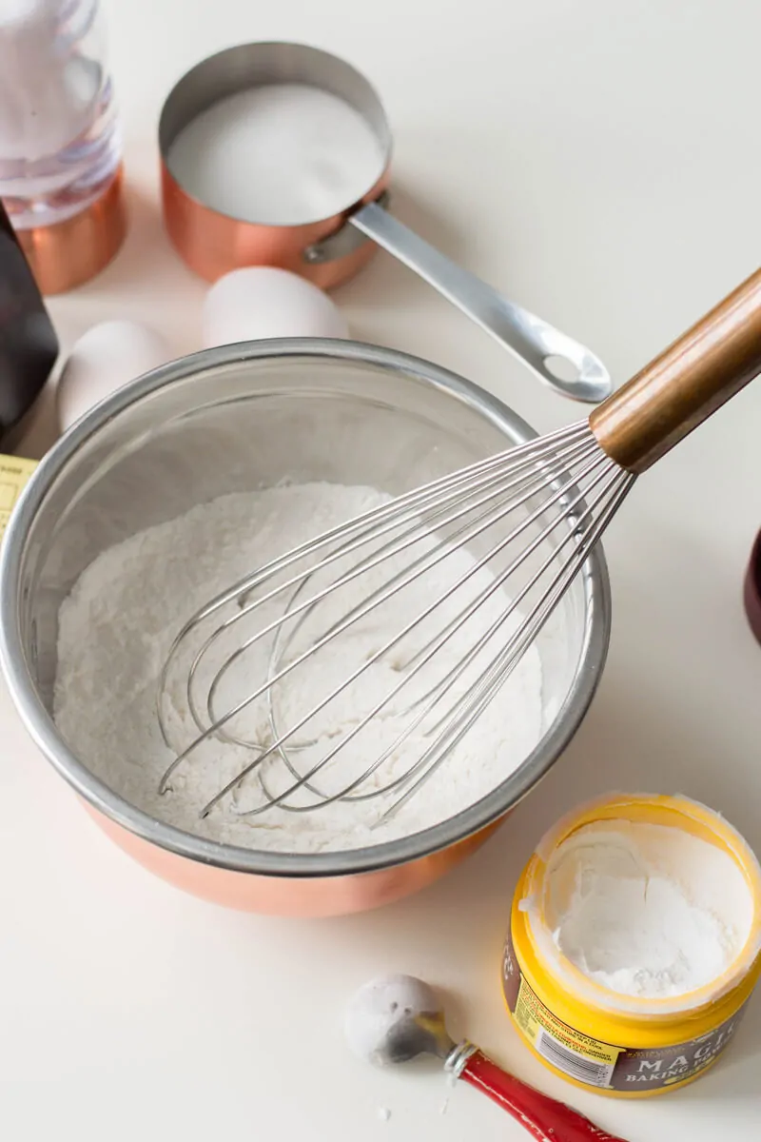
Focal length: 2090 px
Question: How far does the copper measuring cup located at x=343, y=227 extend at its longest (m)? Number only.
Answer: 0.183

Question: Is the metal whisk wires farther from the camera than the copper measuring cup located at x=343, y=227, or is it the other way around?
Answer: copper measuring cup

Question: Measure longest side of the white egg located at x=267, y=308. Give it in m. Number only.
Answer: 0.046

